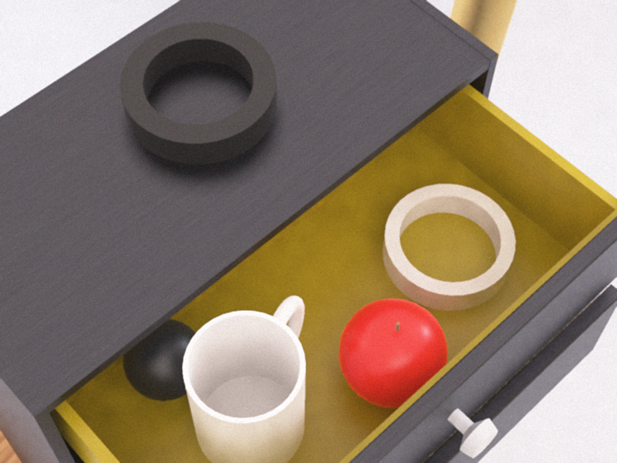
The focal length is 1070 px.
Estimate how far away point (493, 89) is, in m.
2.388
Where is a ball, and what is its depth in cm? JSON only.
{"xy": [160, 362], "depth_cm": 71.0}
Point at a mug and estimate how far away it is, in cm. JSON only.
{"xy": [247, 385], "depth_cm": 75.5}
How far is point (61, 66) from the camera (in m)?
2.413
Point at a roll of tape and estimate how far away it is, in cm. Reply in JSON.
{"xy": [463, 207], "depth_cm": 82.6}
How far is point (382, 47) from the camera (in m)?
0.782
